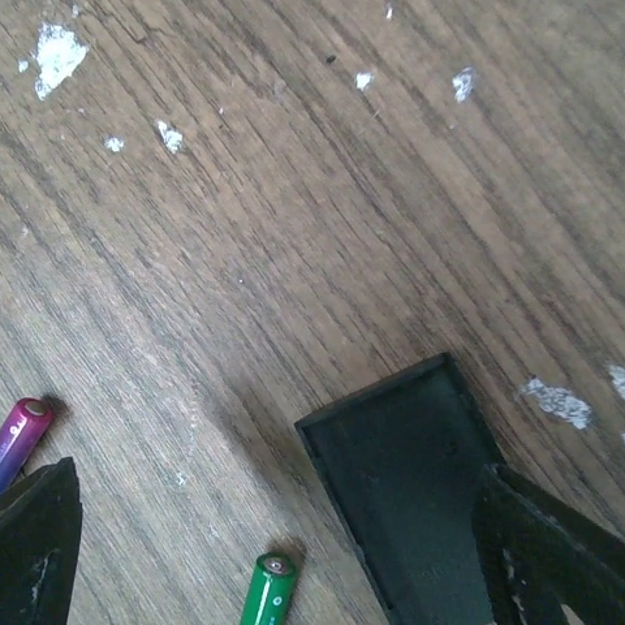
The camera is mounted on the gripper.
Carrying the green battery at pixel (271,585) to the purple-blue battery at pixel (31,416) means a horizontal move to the left in the frame.
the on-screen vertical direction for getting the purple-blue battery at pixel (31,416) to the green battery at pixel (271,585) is down
